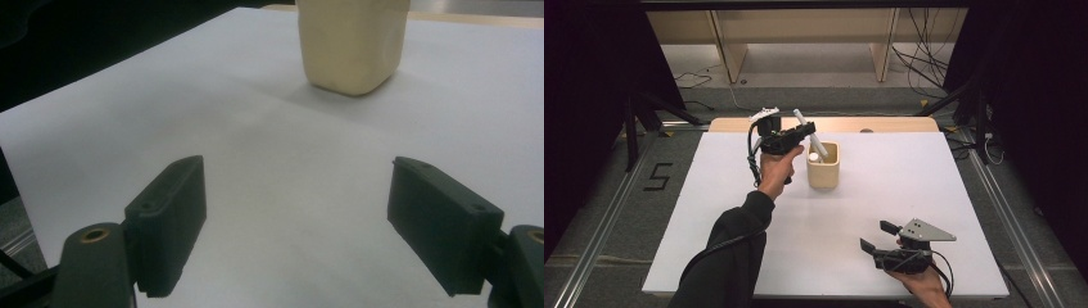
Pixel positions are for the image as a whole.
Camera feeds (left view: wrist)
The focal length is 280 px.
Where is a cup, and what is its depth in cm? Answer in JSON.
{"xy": [351, 44], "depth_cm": 24.0}
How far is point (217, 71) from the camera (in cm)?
38.9
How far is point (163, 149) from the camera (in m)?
0.27
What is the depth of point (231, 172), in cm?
23.1
